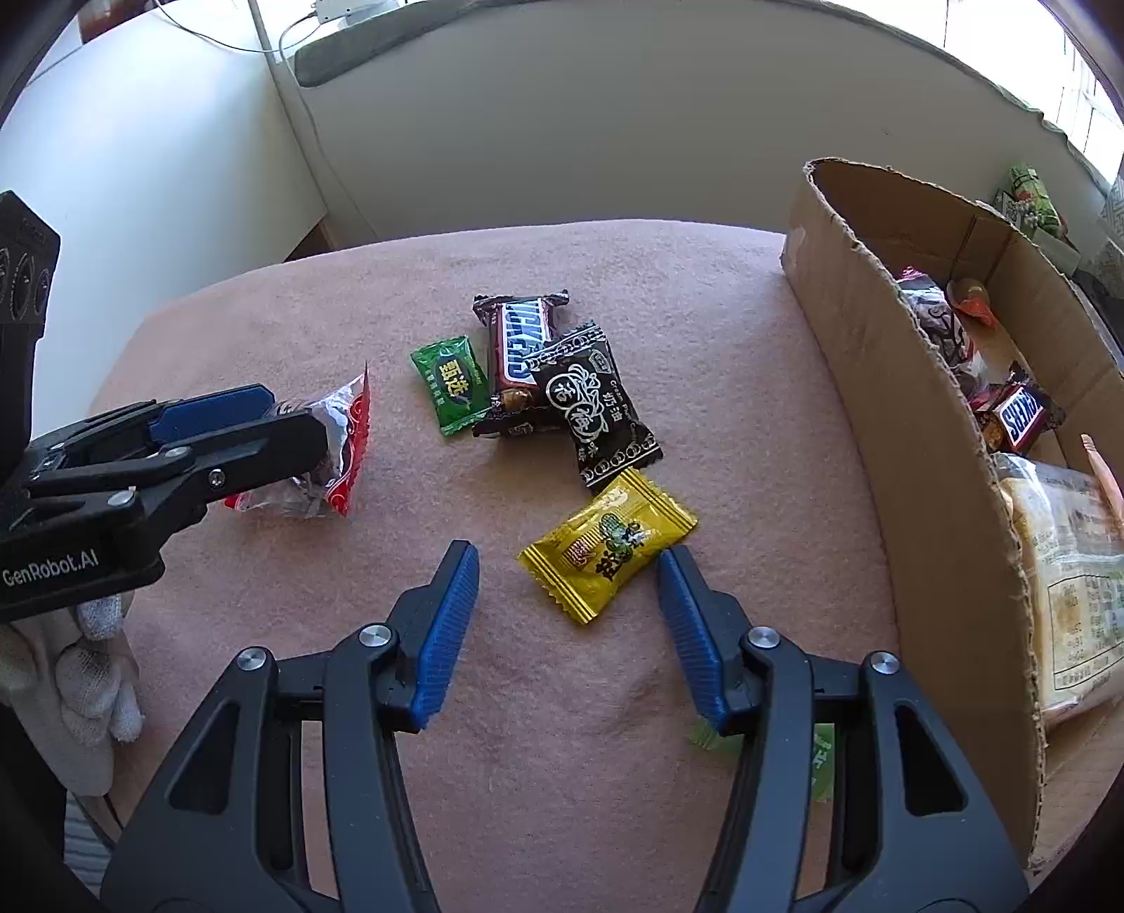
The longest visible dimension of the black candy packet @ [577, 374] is 4.7 cm.
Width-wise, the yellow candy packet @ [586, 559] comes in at 2.4 cm.
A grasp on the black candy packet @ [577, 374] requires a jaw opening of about 2.1 cm.
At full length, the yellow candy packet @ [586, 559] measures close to 4.5 cm.
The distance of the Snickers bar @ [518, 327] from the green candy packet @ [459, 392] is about 3.4 cm.
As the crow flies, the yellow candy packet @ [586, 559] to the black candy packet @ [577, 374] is 5.6 cm.
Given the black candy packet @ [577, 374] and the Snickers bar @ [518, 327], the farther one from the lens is the Snickers bar.
